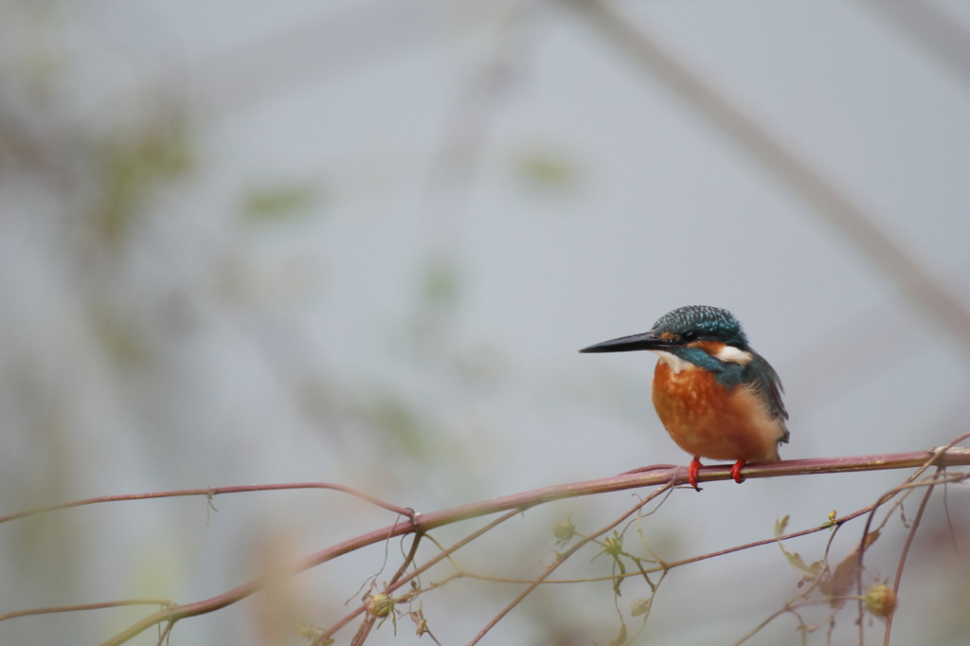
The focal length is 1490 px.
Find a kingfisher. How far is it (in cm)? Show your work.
Location: (712, 387)
Endpoints: (659, 319), (766, 460)
Size in the image = √((766 - 659)² + (460 - 319)²) = 177 px
True size ≈ 7.8 cm
Distance from the camera = focal length × true size / size in the image = 1490 × 7.8 / 177 = 65.7 cm
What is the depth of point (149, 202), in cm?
68.0
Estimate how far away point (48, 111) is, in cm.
70.3
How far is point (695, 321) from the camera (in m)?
0.666
